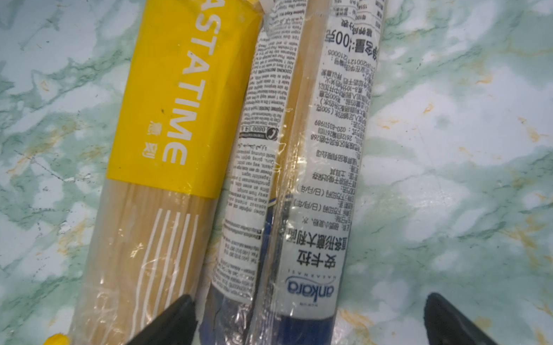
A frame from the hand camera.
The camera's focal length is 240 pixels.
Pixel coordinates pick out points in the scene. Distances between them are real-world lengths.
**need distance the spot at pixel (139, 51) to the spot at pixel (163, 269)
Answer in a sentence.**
It's about 13.6 cm.

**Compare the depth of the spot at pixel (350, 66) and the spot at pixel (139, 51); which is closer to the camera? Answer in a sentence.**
The spot at pixel (350, 66) is the nearer one.

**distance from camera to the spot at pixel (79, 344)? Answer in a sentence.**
It's about 15.1 cm away.

